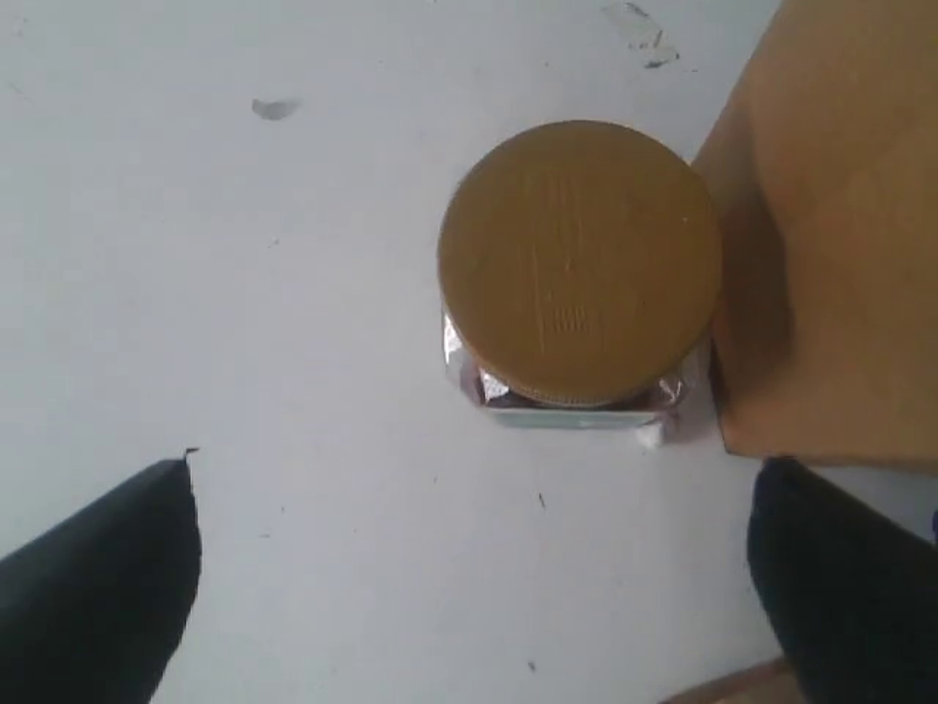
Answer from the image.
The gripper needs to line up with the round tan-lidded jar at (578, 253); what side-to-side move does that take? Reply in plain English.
For the round tan-lidded jar at (578, 253): 3.5 cm to the right.

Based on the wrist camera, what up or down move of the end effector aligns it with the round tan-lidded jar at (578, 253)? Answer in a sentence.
I'd say 0.8 cm up.

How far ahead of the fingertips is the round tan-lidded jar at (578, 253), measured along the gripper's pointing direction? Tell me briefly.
13.3 cm or so.

